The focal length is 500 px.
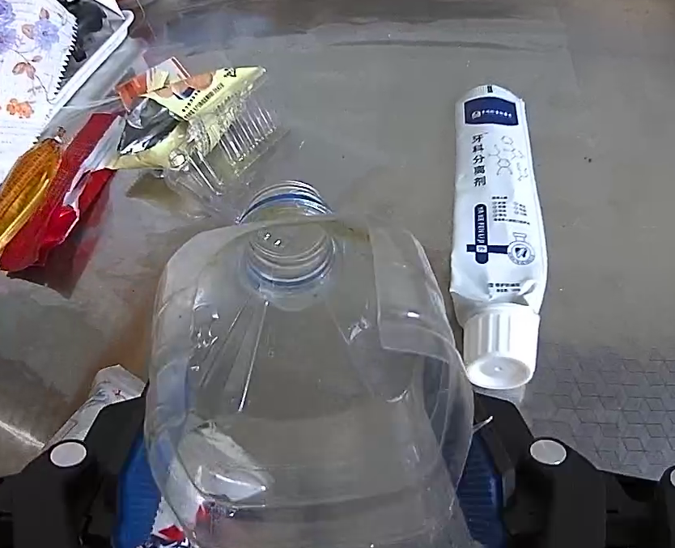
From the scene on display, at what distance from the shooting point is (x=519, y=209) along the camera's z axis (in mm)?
202

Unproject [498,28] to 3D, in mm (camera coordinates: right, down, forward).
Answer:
(116, -170, 308)

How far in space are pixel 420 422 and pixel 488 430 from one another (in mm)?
14

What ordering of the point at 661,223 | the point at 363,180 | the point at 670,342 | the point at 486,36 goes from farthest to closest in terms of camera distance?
the point at 486,36 → the point at 363,180 → the point at 661,223 → the point at 670,342

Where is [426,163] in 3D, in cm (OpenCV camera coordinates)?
(4.6, -5.5, 24.6)

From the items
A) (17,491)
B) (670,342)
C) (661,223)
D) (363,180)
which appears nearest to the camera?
(17,491)

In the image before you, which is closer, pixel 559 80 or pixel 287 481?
pixel 287 481

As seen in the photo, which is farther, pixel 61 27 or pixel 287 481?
pixel 61 27

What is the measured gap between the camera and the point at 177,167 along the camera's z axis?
27.7 centimetres

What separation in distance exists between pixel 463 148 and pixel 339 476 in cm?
18.9

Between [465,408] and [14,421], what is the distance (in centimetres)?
22.4

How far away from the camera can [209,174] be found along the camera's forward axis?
0.277m

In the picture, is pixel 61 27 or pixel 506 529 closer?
pixel 506 529

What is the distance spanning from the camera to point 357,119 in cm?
27.7

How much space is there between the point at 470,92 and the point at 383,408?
22.5 cm

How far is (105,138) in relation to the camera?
0.994ft

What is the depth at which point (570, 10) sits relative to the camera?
309 mm

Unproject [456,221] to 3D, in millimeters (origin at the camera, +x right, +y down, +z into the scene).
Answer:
(51, -22, 206)

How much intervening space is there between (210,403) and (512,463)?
5.4cm

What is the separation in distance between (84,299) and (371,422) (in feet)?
0.691

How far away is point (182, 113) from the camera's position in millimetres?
253

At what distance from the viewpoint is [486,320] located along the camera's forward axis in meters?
0.165

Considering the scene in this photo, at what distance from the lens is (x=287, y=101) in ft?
0.992
